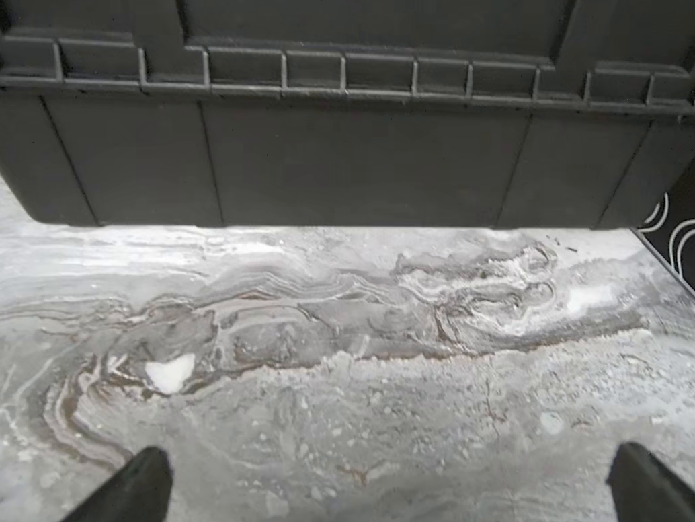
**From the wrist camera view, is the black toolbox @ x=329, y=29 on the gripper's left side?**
yes

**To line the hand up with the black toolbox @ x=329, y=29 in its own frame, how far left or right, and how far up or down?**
left 0.032 m, then up 0.067 m

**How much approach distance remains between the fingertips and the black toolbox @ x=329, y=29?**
~0.152 m

